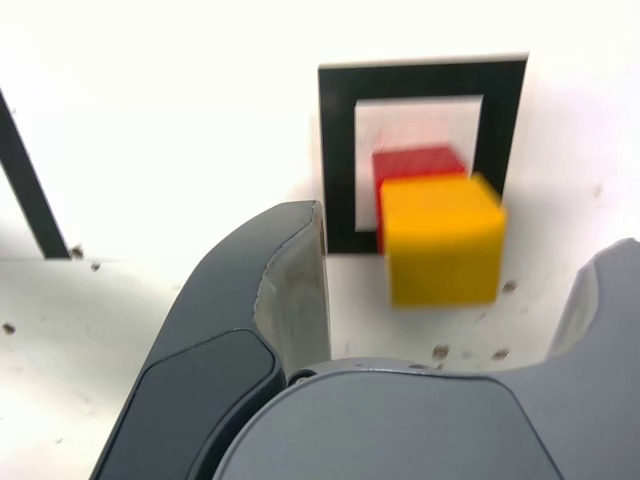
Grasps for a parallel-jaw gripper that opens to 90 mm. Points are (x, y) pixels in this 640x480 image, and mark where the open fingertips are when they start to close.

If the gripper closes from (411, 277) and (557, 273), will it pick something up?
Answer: No

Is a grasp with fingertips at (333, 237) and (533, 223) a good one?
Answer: Yes

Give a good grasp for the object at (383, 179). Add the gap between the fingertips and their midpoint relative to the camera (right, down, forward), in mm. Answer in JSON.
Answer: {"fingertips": [[355, 231], [508, 221]], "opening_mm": 63, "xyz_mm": [48, -6, 164]}

